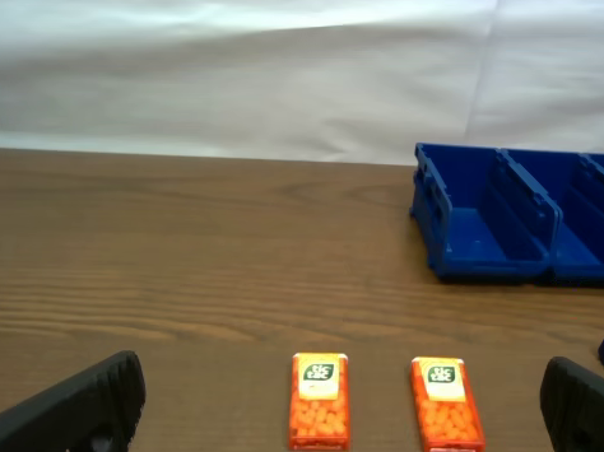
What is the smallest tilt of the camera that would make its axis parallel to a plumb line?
57°.
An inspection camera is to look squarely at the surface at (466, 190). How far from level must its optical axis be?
4°.
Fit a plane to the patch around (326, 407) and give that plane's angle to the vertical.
88°.
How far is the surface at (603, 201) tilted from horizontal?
89°.
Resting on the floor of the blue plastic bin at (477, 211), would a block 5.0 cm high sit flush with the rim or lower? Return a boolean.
True
